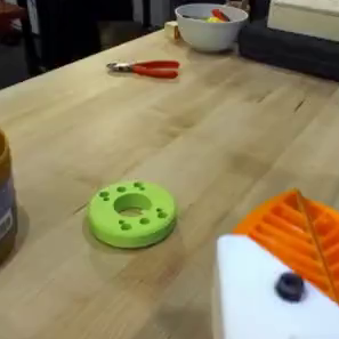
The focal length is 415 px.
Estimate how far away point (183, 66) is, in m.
0.803
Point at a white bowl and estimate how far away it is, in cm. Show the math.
Location: (211, 26)
Endpoints: (178, 27), (241, 27)
Apparent size = 241 − 178 = 63 px
Real size ≈ 12.6 cm
Distance from the camera = focal length × real size / apparent size = 415 × 12.6 / 63 = 83.0 cm
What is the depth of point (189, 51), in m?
0.882
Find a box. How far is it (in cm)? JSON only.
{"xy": [321, 17], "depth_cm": 77.4}
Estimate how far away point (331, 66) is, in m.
0.761
